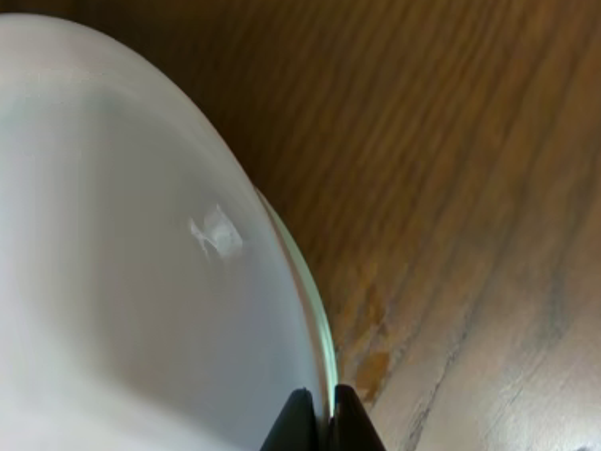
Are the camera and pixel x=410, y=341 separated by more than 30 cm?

nope

